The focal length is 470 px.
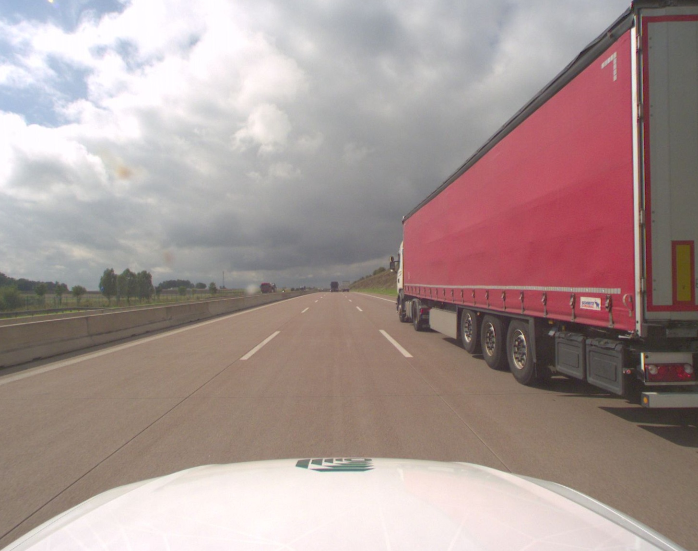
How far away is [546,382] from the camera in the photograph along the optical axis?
6201 mm

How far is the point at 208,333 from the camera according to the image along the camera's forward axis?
1541 cm

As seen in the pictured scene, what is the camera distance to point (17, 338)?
9.52 m

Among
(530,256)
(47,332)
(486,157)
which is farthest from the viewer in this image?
(47,332)

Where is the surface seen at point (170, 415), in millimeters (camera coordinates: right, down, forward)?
(-2146, 1652, 5450)

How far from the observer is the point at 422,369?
27.1 feet

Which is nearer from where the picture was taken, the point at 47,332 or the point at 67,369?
the point at 67,369

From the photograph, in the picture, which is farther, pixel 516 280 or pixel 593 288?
pixel 516 280

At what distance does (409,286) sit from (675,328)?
489 inches

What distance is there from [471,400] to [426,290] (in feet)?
24.4

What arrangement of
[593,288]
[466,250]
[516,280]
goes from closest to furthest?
1. [593,288]
2. [516,280]
3. [466,250]

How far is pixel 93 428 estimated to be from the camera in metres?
4.96

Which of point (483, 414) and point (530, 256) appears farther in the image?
point (530, 256)

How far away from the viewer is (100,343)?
12.5 meters

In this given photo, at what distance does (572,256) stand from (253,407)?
13.8 feet

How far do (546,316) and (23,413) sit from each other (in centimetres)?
666

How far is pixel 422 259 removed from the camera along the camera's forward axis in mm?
14475

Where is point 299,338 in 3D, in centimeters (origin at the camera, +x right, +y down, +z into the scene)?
(-145, 181, 1338)

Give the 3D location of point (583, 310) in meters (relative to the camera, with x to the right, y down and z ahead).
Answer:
(2.56, 0.38, 5.22)

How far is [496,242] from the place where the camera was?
7.83 meters

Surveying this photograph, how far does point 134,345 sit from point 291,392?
24.2ft

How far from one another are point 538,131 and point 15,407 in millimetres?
7787

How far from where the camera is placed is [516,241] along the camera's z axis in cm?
702
